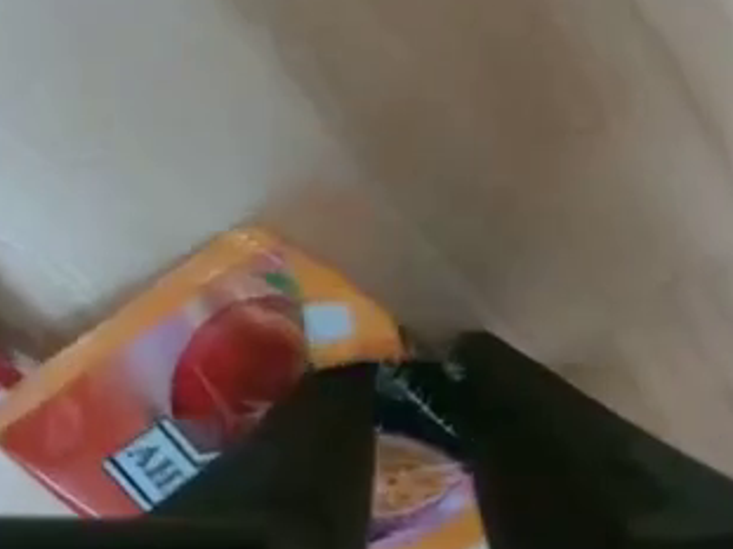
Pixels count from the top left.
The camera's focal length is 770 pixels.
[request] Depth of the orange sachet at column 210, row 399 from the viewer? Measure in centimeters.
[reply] 11.1
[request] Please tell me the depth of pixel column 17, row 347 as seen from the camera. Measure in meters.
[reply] 0.110
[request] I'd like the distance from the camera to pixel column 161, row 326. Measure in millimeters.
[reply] 105
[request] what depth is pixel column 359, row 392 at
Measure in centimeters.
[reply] 8.5
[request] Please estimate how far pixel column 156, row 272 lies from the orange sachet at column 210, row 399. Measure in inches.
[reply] 0.8
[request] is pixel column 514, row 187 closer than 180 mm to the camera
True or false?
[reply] True.
